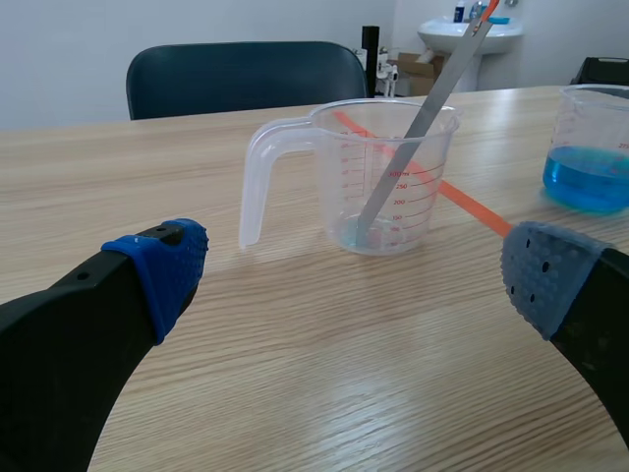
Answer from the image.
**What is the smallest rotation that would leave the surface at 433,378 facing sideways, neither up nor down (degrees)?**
90

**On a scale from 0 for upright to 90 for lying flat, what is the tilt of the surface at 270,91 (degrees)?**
28

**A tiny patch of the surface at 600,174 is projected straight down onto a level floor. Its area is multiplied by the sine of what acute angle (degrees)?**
4

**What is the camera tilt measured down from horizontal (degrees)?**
32

